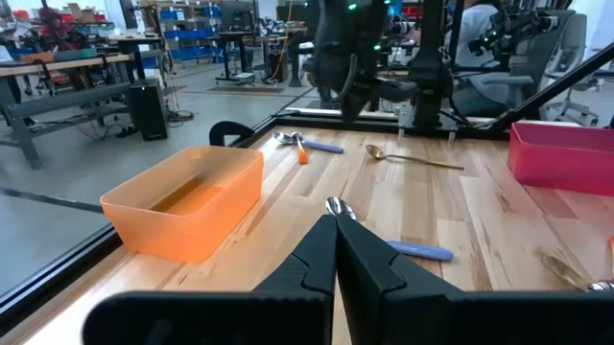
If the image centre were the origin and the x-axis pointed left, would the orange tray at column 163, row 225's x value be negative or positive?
Positive
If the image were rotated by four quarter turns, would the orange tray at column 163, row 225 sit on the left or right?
Left
